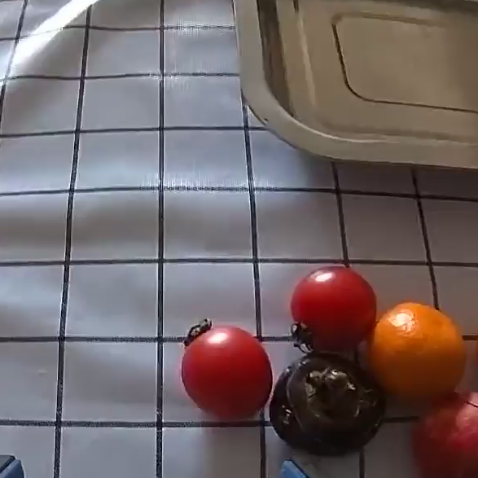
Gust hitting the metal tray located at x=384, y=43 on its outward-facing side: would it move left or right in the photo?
left

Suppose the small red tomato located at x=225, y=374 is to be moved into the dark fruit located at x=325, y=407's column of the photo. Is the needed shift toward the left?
no

